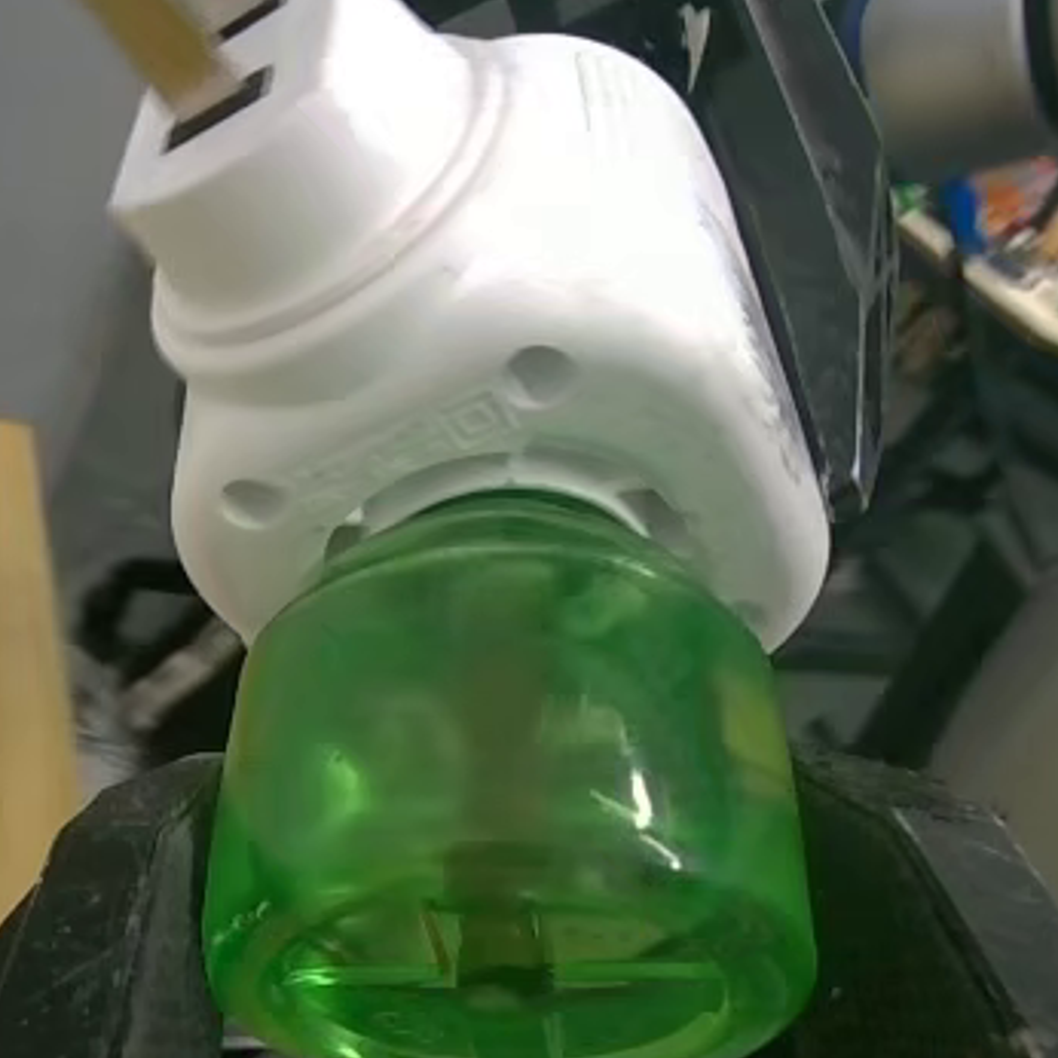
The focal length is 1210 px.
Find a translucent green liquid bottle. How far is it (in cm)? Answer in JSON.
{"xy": [499, 830], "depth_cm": 7.1}
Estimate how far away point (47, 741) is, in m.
0.43
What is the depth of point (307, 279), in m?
0.09
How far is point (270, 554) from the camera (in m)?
0.10
